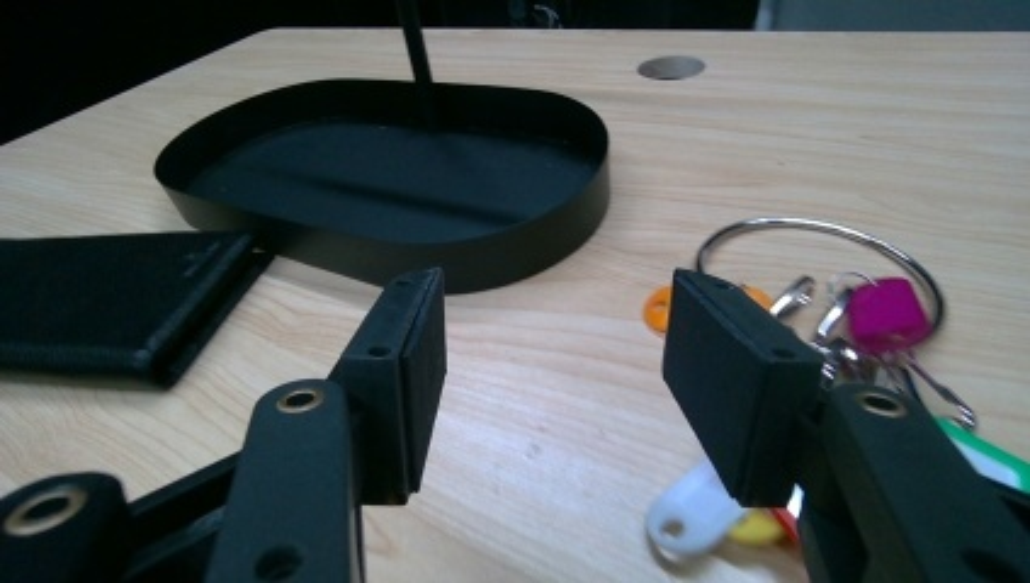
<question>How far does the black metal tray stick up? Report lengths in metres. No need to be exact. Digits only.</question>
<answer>0.03</answer>
